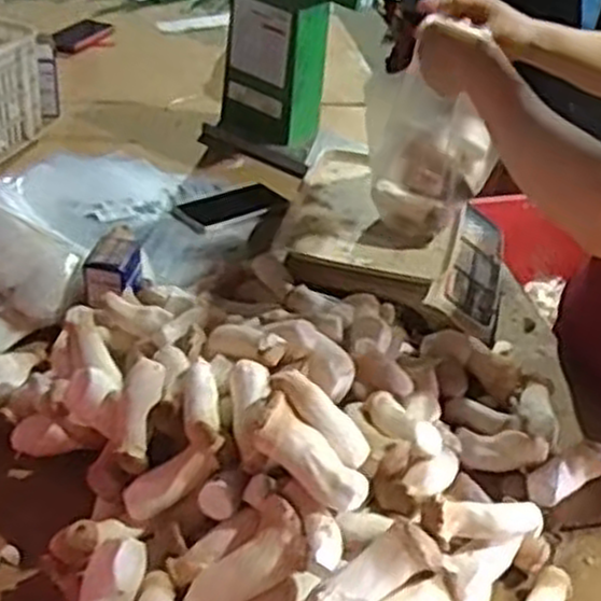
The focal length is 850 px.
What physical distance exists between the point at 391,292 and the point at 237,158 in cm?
44.1

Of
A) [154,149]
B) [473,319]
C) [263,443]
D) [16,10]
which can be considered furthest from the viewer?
[16,10]

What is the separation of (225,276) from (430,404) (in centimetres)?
34.1

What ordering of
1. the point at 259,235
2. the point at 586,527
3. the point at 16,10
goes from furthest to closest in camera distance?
the point at 16,10 > the point at 259,235 > the point at 586,527

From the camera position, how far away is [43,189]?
46.38 inches

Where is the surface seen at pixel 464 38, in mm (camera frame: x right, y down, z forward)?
(165, -263, 860)

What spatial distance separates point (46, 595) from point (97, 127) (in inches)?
32.93

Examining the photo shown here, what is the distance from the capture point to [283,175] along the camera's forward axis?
4.299 ft

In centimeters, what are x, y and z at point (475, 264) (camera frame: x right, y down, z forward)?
(22.3, -4.6, 108.4)

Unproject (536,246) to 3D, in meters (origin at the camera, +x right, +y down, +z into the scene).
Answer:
(0.535, -0.123, 1.923)

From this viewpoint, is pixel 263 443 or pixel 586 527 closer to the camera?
pixel 263 443

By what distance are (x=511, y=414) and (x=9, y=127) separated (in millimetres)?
820

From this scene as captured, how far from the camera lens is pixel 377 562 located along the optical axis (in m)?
0.644

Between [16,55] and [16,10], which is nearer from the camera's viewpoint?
[16,55]

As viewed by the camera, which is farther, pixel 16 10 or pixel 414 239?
pixel 16 10

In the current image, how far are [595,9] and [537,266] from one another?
1.207 m

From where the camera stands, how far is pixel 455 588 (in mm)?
660

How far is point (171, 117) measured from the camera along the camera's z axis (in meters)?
1.387

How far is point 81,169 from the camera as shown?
48.78 inches

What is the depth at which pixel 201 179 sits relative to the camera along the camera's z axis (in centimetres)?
126.2

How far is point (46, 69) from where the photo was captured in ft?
4.351

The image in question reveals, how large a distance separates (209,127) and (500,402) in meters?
0.710

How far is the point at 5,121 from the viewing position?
1233 millimetres
